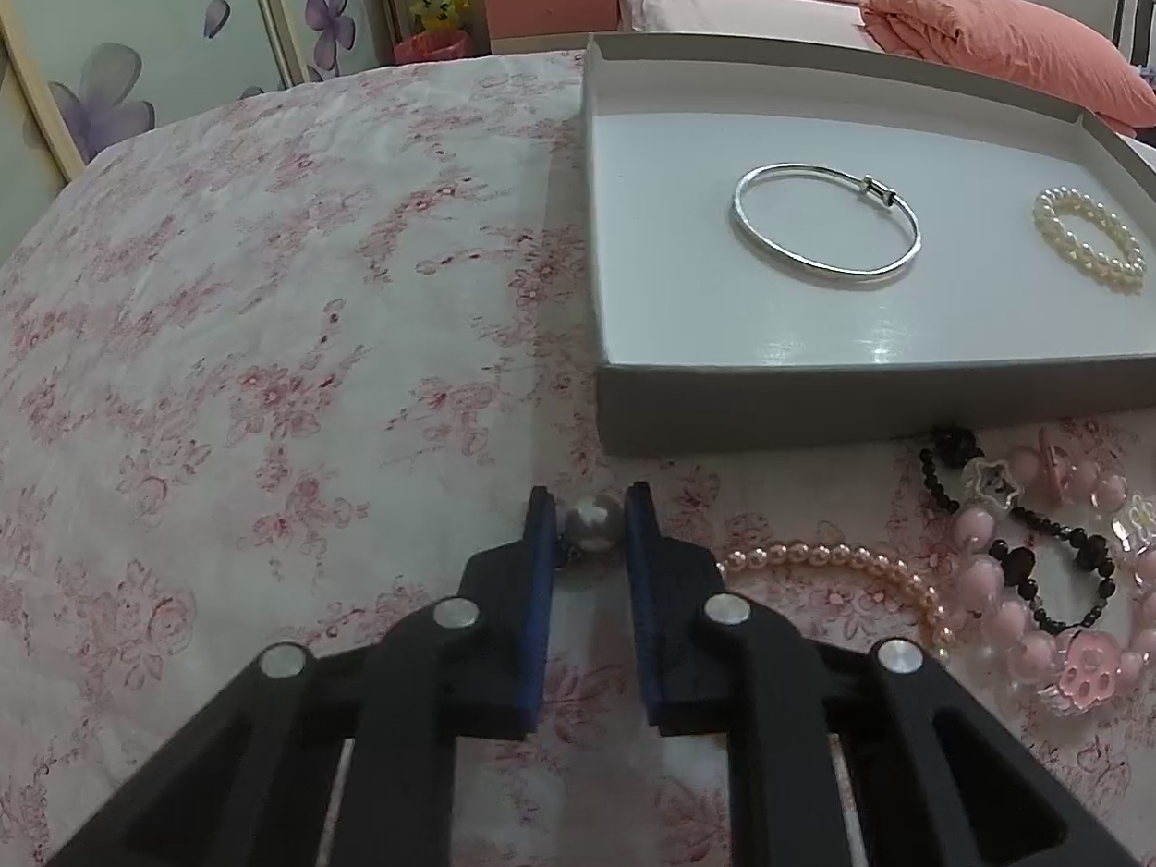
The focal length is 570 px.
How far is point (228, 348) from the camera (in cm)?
16.8
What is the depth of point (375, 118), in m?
0.270
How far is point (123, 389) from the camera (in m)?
0.158
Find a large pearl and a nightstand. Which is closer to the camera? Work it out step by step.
Large pearl: at (594, 519), depth: about 12.3 cm
Nightstand: at (548, 10), depth: about 157.3 cm
Comparison: 12.3 < 157.3
Closer: large pearl
